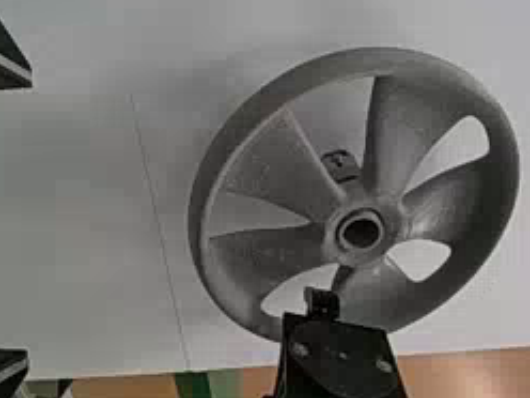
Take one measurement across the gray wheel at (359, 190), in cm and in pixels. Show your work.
Real size ~ 27.6 cm
Opposite edges: (191, 203), (517, 179)
Apparent size = sqrt((517 - 191)**2 + (203 - 179)**2) = 327 px
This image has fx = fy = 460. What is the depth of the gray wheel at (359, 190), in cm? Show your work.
Distance = focal length * real size / apparent size = 460 * 27.6 / 327 = 38.8 cm
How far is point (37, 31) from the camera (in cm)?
41.0
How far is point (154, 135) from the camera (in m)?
0.463
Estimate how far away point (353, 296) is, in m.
0.470
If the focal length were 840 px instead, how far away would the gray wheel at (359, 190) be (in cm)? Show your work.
Distance = focal length * real size / apparent size = 840 * 27.6 / 327 = 70.9 cm
